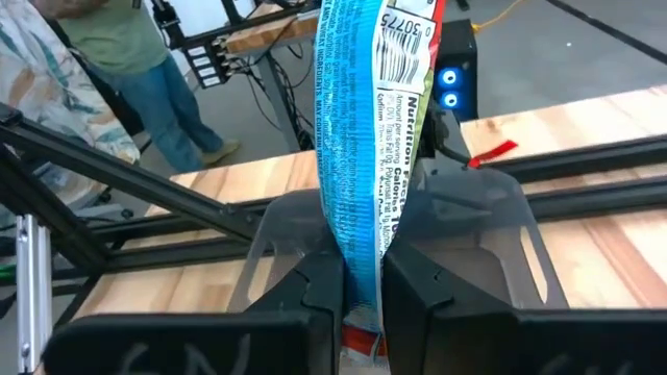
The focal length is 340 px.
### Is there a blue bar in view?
Yes.

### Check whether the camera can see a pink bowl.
No.

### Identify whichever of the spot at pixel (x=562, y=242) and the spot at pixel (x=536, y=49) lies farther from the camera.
The spot at pixel (x=536, y=49).

